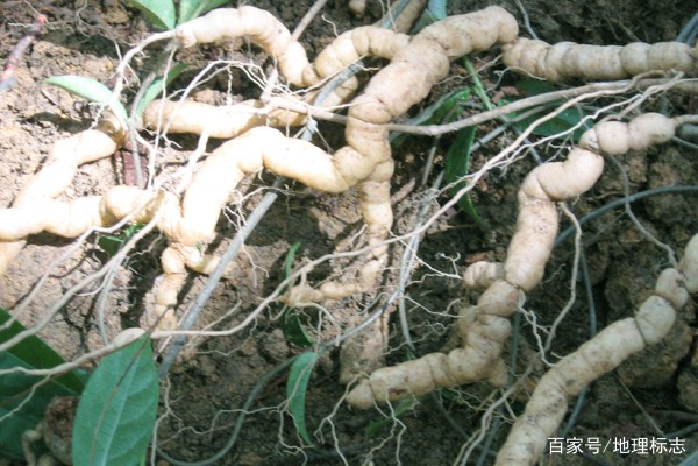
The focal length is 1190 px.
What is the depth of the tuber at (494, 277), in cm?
53.2
